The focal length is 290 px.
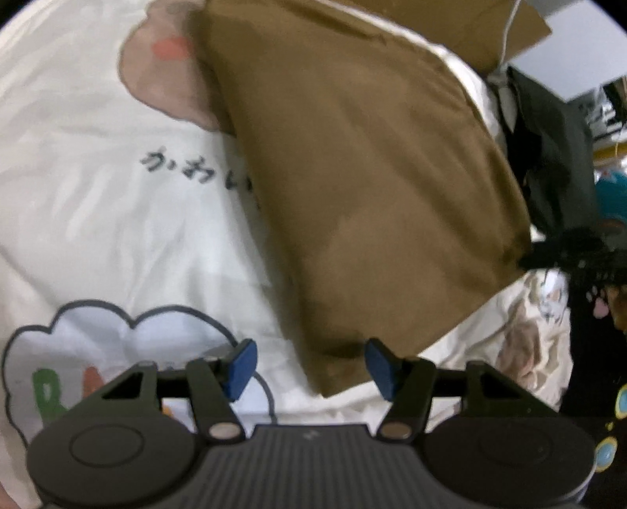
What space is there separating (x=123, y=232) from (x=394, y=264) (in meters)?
0.164

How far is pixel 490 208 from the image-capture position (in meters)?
0.235

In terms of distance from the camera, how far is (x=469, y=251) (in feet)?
0.704

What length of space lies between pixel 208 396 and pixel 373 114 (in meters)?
0.212

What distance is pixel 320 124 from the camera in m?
0.177

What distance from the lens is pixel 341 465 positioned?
47mm

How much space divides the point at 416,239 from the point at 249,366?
0.442 ft

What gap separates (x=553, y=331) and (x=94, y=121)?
24.43 inches

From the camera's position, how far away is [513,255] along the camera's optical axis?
0.788 ft

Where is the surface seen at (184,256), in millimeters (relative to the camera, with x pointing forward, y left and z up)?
(158, 75, 0)

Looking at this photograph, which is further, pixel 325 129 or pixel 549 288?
pixel 549 288

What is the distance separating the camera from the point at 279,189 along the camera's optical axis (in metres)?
0.155

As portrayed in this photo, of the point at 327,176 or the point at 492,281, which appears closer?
the point at 327,176

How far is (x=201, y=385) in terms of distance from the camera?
0.075m

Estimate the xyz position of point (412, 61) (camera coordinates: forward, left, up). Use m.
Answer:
(0.251, -0.105, 0.210)

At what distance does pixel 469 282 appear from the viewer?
20.9 cm

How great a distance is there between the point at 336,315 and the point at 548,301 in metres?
0.418

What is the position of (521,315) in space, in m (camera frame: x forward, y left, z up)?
(0.303, -0.269, -0.074)

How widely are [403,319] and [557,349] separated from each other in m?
0.397

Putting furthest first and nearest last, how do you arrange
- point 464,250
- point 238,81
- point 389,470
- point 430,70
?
point 430,70 > point 464,250 > point 238,81 > point 389,470

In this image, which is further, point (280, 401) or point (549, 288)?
point (549, 288)

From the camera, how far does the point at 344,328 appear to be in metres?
0.153

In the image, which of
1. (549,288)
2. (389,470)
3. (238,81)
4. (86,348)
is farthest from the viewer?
(549,288)
